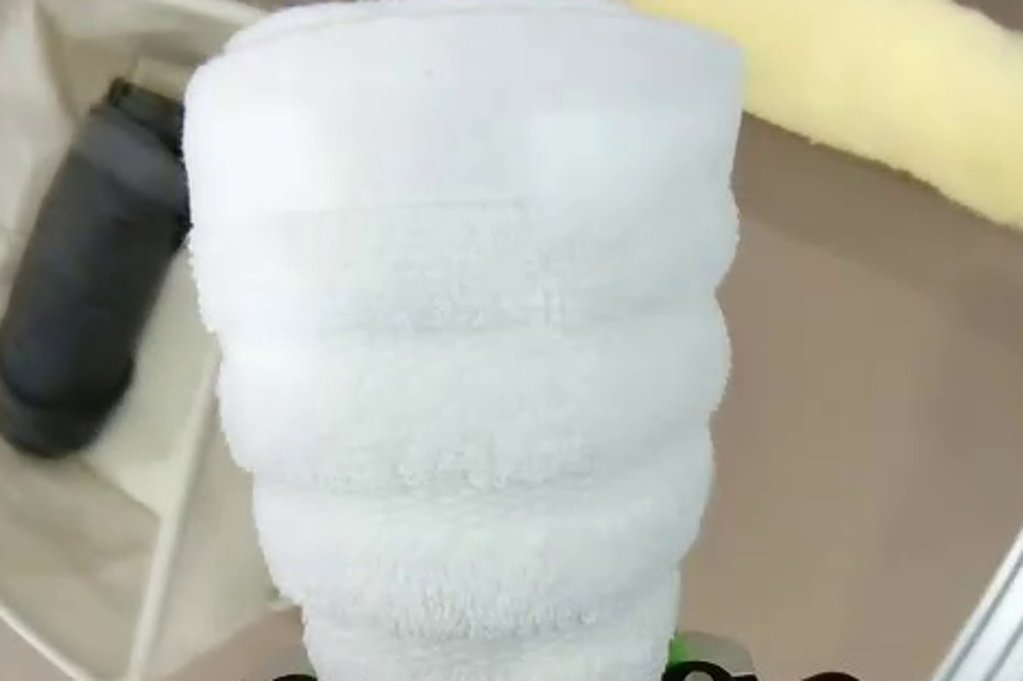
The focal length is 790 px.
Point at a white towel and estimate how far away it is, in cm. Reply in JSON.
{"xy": [470, 409], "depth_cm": 8.5}
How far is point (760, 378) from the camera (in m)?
0.339
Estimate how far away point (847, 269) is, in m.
0.323
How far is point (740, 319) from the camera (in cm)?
33.9
